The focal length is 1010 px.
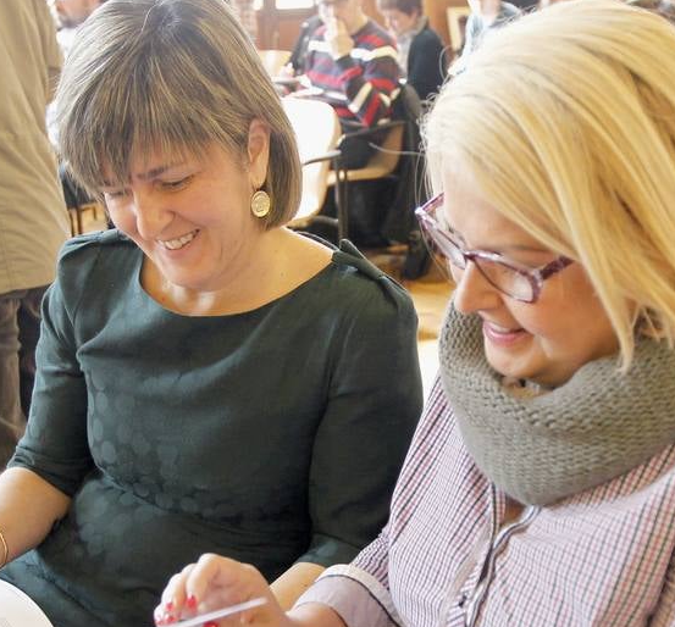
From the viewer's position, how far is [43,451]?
1326 millimetres

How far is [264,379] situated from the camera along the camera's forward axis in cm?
117

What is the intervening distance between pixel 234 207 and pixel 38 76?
1.17m

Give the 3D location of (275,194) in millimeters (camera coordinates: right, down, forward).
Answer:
(-77, -146, 1244)

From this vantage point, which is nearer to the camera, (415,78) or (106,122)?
(106,122)

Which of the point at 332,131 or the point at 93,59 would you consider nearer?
the point at 93,59

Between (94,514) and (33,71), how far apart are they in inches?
47.7

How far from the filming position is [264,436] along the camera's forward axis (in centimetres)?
117

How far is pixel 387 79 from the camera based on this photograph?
16.0 feet

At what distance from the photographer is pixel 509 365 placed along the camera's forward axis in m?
0.88

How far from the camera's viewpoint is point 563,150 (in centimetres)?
74

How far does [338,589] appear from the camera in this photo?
1055mm

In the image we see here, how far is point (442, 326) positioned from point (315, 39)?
15.5ft

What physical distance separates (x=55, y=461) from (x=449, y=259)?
701 mm

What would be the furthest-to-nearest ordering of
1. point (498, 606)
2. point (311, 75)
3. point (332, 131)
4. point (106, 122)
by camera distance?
point (311, 75) > point (332, 131) > point (106, 122) > point (498, 606)

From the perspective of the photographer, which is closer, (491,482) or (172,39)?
(491,482)

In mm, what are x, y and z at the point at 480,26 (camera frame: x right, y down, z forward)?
(917, -1858, 6683)

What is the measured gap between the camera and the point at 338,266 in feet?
4.08

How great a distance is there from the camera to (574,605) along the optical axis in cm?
82

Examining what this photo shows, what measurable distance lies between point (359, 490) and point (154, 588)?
28 cm

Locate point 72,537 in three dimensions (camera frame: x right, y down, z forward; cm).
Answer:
(-34, 29, 127)

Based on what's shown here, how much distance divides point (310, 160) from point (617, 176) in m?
3.08

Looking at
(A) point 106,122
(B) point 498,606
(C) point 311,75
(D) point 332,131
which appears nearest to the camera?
(B) point 498,606
